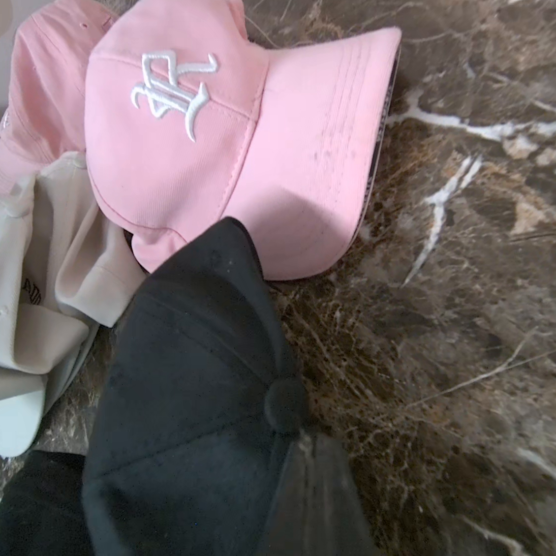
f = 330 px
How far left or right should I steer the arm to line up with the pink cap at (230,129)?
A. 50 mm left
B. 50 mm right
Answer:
A. 50 mm left
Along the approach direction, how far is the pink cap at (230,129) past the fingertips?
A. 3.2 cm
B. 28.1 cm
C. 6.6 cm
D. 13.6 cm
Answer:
D. 13.6 cm
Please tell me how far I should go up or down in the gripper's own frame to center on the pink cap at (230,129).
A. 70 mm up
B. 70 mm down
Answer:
A. 70 mm up
